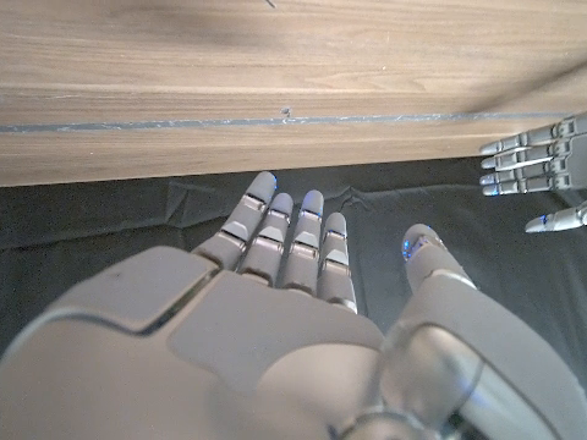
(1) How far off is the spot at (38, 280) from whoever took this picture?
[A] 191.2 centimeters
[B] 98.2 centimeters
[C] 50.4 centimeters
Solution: C
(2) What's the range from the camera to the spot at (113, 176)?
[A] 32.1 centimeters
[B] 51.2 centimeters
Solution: B
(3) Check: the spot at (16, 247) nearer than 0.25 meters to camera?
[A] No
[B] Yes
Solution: A
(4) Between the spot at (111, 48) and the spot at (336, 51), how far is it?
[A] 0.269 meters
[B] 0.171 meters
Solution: B
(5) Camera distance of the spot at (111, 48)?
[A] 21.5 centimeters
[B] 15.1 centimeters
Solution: A
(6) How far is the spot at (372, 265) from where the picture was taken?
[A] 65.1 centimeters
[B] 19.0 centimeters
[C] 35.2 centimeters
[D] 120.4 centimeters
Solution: A
